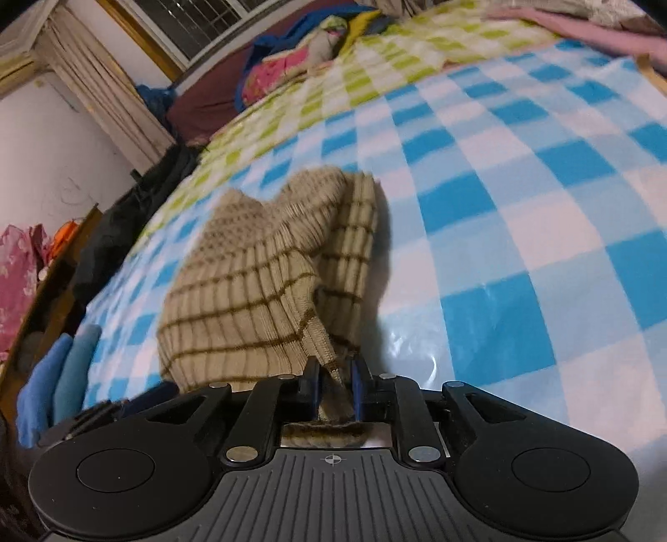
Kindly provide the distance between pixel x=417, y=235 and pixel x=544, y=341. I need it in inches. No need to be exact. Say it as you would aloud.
Five inches
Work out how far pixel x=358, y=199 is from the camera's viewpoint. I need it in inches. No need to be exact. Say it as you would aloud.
Eight inches
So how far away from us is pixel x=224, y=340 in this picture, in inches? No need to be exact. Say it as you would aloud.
Six inches
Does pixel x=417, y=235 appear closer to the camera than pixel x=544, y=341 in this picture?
No
